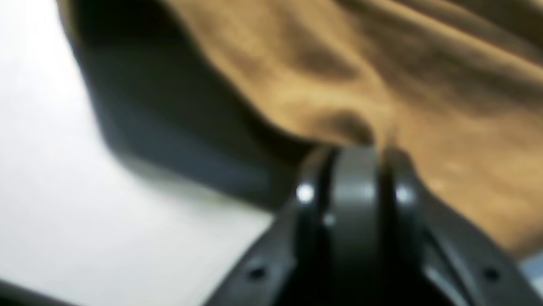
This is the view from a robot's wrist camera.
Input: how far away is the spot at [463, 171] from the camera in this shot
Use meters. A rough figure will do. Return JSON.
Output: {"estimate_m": 0.14}
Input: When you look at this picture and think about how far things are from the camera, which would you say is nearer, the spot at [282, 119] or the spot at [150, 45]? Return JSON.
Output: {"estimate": "spot at [282, 119]"}
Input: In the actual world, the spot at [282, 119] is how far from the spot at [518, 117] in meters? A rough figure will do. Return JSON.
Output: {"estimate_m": 0.06}
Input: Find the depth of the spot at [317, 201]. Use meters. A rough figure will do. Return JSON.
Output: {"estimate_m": 0.10}
